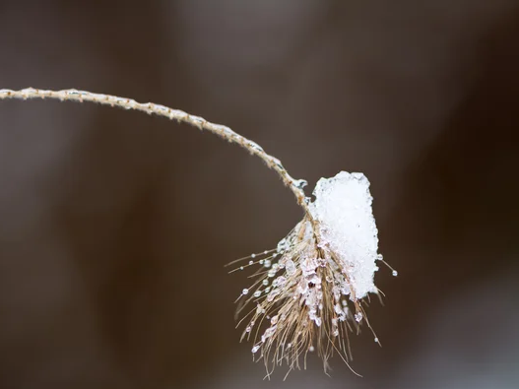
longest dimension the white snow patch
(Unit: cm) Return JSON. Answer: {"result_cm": 1.3}
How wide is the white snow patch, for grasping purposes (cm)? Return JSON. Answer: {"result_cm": 0.6}
